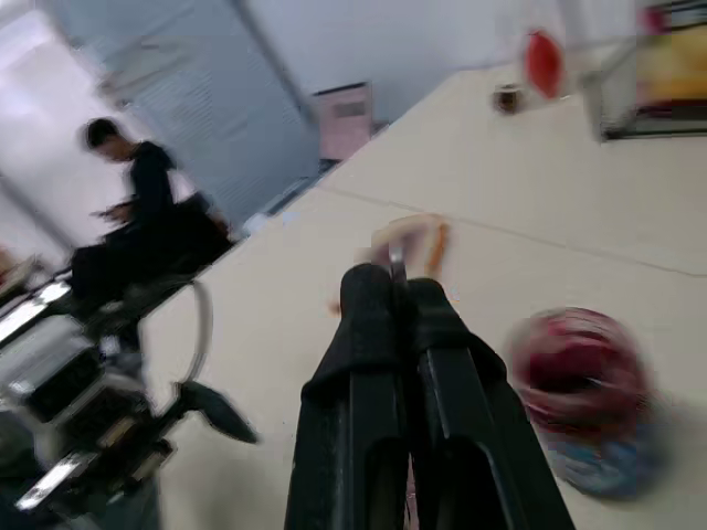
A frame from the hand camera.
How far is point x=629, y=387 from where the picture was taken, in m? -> About 0.189 m.
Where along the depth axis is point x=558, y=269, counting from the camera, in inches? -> About 13.8 in.
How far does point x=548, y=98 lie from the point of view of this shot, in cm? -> About 57.2 cm.
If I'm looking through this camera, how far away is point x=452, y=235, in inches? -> About 18.3 in.
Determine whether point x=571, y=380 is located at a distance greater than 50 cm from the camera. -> No.
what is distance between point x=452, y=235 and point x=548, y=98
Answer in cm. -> About 26.7 cm.
